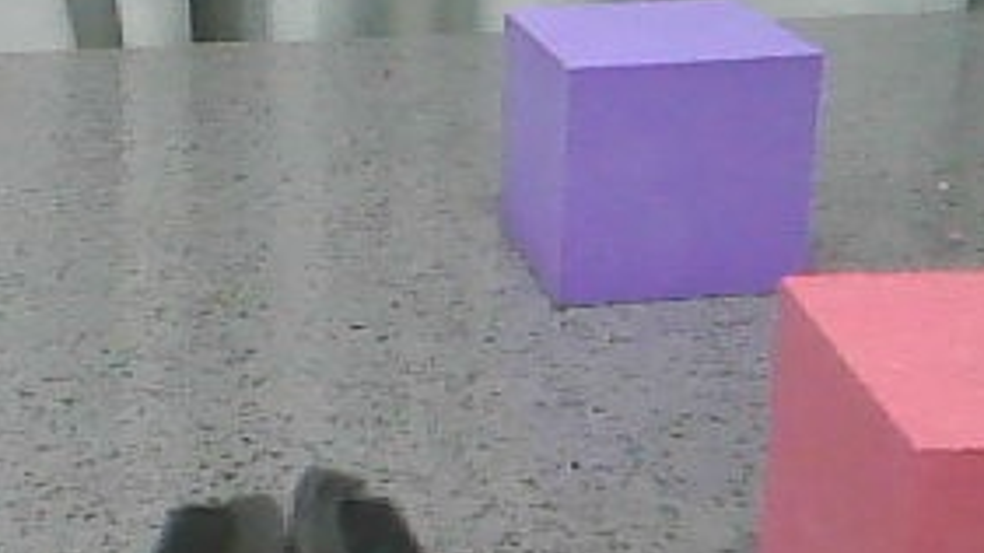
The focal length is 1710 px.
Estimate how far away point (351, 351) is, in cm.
39.0
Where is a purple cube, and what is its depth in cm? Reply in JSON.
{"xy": [653, 117], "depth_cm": 39.7}
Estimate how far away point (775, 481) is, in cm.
28.0
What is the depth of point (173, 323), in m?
0.41
